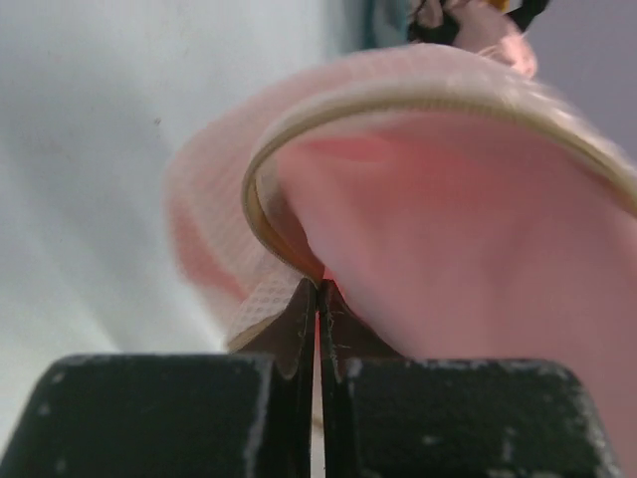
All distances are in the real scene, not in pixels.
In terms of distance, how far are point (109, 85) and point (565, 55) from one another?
65.2 cm

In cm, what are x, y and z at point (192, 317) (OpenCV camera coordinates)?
(-10.7, 6.2, 32.0)

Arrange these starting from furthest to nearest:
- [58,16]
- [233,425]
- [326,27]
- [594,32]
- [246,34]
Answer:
[594,32], [326,27], [246,34], [58,16], [233,425]

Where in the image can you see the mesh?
(214, 199)

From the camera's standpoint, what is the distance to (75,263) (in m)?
0.252

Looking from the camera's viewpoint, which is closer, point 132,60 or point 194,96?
point 132,60

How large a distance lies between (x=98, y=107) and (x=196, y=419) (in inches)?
11.01

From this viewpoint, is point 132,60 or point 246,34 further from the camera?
point 246,34

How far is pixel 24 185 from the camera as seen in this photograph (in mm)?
228

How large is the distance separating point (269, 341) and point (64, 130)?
0.232 m

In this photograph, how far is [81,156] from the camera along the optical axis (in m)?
0.248

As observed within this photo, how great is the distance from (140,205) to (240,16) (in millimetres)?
180

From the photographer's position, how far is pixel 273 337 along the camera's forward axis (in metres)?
0.090

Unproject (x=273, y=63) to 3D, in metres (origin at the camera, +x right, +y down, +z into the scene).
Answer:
(-0.045, -0.163, 0.353)

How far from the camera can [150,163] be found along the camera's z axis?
282 millimetres

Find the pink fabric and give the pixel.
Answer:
(468, 229)

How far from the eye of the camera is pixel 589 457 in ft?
0.097

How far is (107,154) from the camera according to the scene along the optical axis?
26.0cm

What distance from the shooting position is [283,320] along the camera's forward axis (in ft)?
0.332
